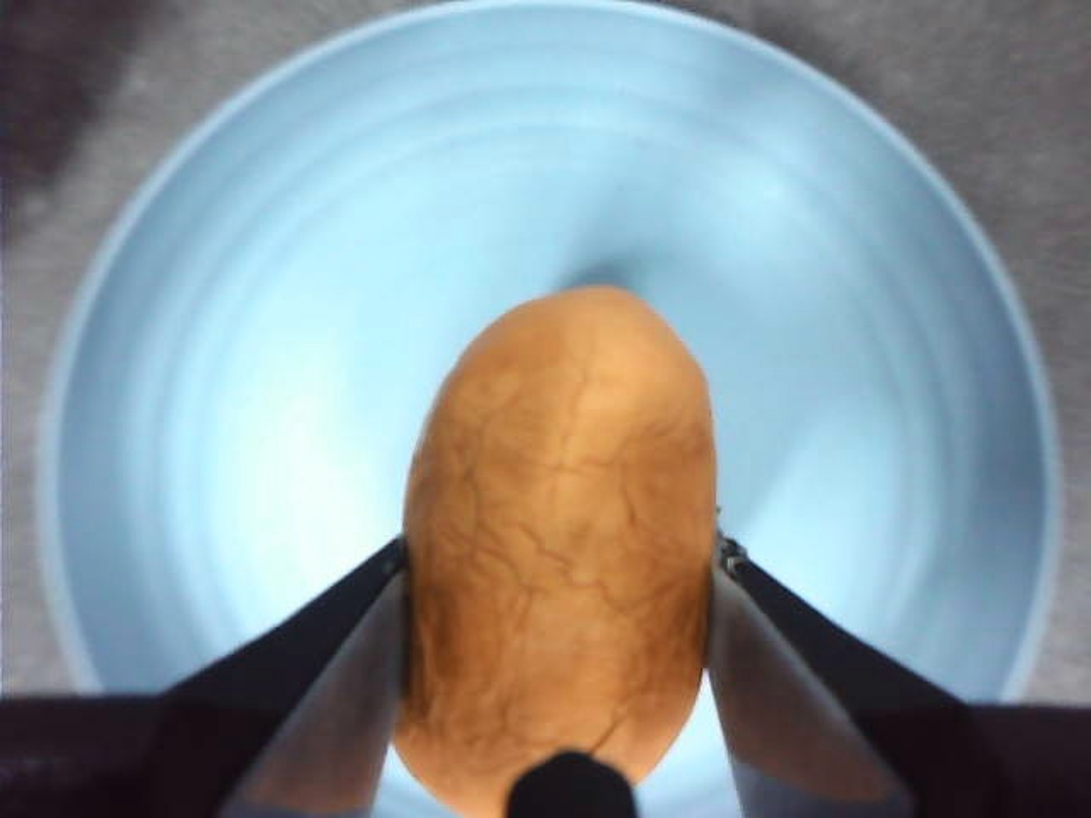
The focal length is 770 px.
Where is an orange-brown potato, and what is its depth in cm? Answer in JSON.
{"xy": [558, 520], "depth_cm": 10.7}
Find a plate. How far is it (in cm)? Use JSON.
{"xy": [456, 162], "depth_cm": 15.8}
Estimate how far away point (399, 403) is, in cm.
16.8
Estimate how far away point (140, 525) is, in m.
0.163
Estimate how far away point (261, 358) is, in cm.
16.5
